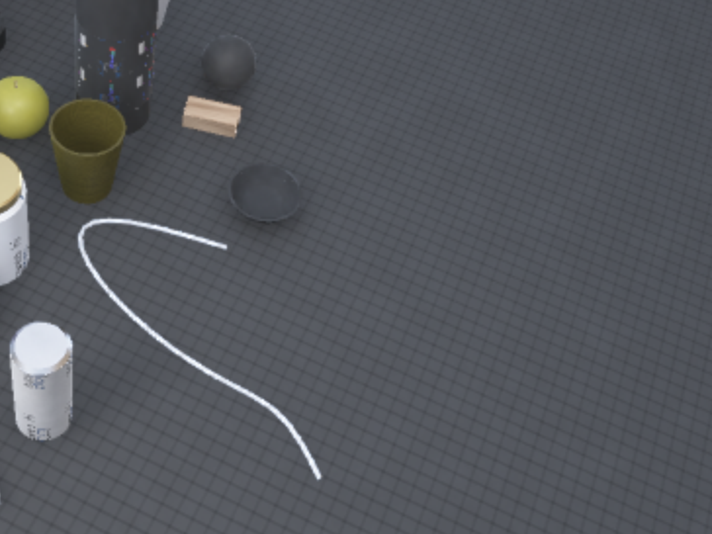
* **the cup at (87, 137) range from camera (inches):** 47.3
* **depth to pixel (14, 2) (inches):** 53.5
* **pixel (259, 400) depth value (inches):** 43.7
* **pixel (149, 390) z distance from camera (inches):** 43.1
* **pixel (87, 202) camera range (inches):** 47.3
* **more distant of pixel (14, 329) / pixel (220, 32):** pixel (220, 32)
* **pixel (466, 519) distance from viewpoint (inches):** 42.9
